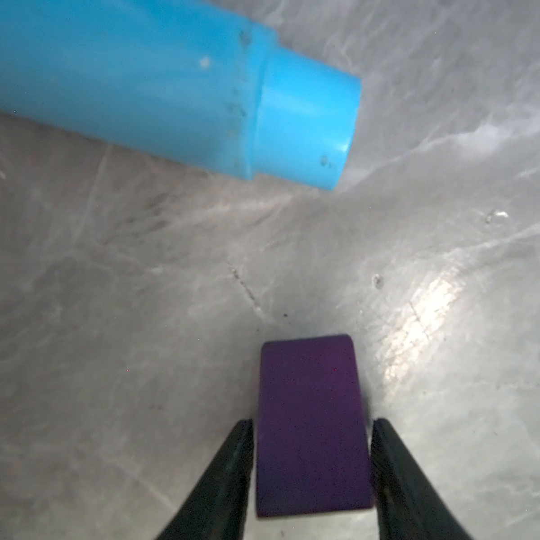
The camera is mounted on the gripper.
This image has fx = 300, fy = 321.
Jaw opening for the block at <313, 469>?
Options: 3 cm | 2 cm
Answer: 3 cm
Can you estimate how far the block at <313, 469> is from the blue tube at <112, 47>?
Options: 5 cm | 10 cm
Answer: 10 cm
Find the distance between the blue tube at <112, 47> and the camera.
Options: 6 cm | 11 cm
Answer: 6 cm
